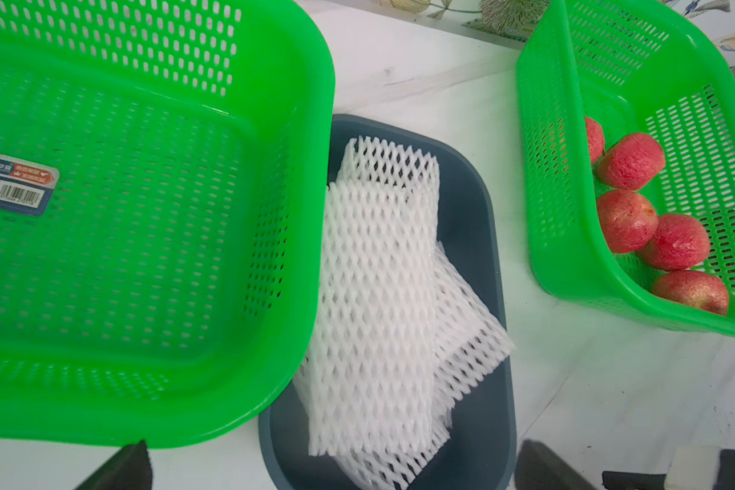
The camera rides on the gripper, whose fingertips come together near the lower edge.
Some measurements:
How far laterally do the gripper fingers have to travel to be aligned with the grey-blue bin near x=480, y=449? Reply in plain English. Answer: Roughly 0.095 metres to the right for the grey-blue bin near x=480, y=449.
Forward gap along the approach axis between gripper tips and the grey-blue bin near x=480, y=449? Reply in plain English. Answer: Approx. 0.106 metres.
